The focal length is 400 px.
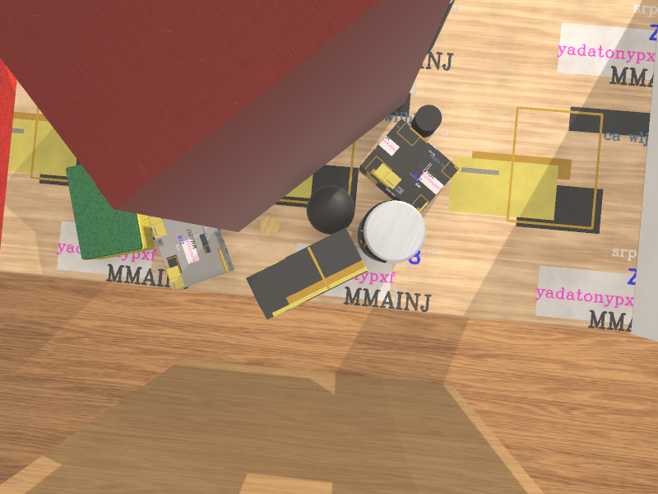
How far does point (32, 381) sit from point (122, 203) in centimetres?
134.1

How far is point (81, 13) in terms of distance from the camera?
0.732 feet

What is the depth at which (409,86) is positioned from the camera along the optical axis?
0.43 m

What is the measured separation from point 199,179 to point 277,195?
20.2 cm

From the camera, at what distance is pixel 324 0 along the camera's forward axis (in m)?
0.22

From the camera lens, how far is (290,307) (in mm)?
312

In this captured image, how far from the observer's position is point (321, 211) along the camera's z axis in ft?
1.44

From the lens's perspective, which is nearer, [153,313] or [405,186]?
[405,186]

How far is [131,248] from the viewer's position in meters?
0.46

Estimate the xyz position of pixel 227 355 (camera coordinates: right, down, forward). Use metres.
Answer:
(-0.307, 0.327, 1.201)

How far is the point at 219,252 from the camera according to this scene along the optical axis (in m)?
0.47

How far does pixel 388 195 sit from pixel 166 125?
1.024 ft

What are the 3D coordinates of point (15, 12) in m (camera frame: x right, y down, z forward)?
(-0.177, -0.132, 0.224)

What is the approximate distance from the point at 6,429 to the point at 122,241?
119.8cm

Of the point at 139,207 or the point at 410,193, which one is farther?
the point at 410,193

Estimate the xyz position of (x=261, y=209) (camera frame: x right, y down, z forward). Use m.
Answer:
(-0.080, -0.045, 0.474)

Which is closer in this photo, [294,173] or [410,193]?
[294,173]

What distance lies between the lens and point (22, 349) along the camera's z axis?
1.22 meters

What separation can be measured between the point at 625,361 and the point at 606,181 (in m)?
0.96

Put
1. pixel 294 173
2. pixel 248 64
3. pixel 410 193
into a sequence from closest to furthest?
pixel 248 64, pixel 294 173, pixel 410 193

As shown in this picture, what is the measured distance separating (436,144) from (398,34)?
228mm

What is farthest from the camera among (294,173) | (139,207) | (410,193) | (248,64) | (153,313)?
(153,313)

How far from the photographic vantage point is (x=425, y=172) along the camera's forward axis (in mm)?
463
